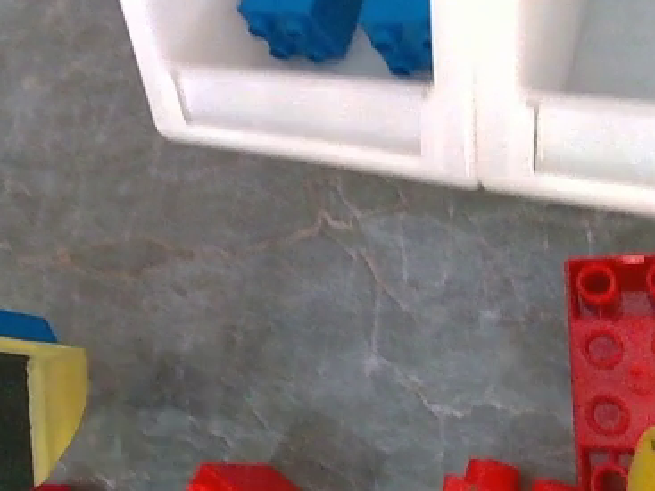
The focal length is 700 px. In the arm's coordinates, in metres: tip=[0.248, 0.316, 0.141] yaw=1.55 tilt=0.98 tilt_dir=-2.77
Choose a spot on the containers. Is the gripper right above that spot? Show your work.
Containers: pixel (316, 116)
Spot straight below the gripper: (470, 483)
Gap right in the image: about -0.032 m
Gap up in the image: about 0.105 m
Image right, in the arm's axes = (cos(yaw), sin(yaw)) = (cos(1.55), sin(1.55)) = (0.021, 1.000)
Image up, in the arm's axes = (-sin(yaw), cos(yaw)) = (-1.000, 0.021)
Move = gap right * image right + gap up * image up = -0.032 * (0.021, 1.000) + 0.105 * (-1.000, 0.021) = (-0.106, -0.030) m
New position = tip + move = (0.248, 0.316) + (-0.106, -0.030) = (0.142, 0.286) m
Distance to move = sqrt((-0.106)^2 + (-0.030)^2) = 0.110 m
Lined up (within 0.02 m)? 0.110 >= 0.02, so no
